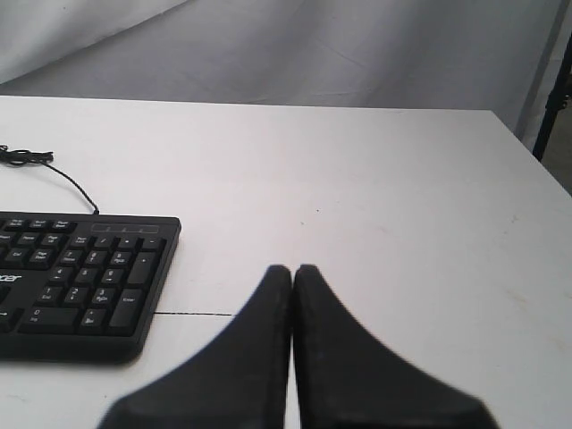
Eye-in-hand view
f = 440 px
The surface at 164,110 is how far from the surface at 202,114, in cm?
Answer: 5.8
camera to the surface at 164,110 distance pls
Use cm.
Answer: 65.3
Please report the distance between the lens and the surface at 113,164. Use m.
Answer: 0.520
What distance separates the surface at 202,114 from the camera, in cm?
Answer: 64.4
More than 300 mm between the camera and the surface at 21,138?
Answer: Yes
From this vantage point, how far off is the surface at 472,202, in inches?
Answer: 18.8
